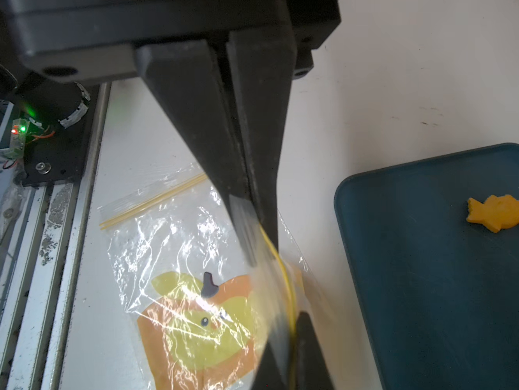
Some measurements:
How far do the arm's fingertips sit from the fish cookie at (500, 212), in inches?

About 12.1 in straight-line.

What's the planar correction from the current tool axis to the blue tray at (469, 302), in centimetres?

Shift 18.2 cm right and 13.2 cm down.

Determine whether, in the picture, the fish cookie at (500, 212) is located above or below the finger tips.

The fish cookie at (500, 212) appears above the finger tips in the picture.

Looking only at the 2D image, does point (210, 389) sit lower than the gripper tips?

Yes.

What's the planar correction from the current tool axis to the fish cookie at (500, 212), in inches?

Go 9.2 in right and 2.8 in down.

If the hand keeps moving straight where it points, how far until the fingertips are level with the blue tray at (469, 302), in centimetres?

12.4 cm.

